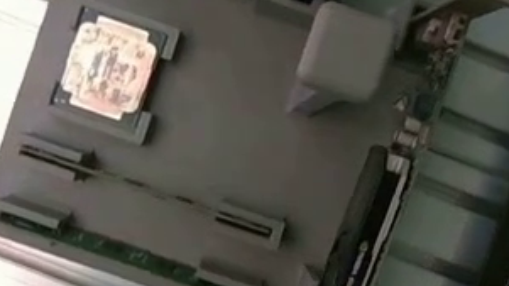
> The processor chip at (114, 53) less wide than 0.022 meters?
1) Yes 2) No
2
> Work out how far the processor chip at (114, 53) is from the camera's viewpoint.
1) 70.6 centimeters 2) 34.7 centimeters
2
